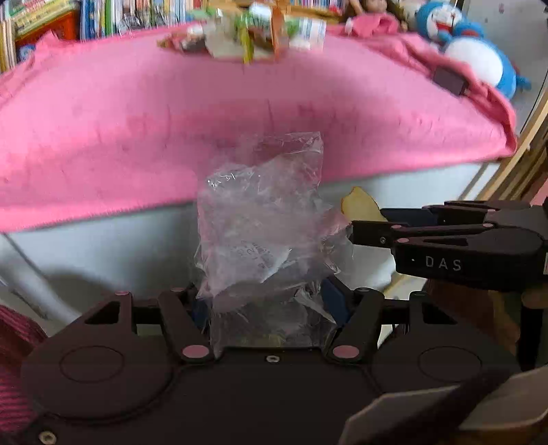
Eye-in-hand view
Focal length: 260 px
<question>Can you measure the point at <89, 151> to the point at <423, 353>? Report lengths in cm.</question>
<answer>23.6</answer>
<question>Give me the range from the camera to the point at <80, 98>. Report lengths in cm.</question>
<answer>20.2</answer>
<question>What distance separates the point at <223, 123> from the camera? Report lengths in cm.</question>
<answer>19.2</answer>
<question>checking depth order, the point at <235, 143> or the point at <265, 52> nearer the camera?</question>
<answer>point at <235, 143></answer>
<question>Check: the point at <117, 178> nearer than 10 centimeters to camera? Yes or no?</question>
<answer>no</answer>
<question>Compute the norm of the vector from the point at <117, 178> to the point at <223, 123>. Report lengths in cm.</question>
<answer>10.4</answer>
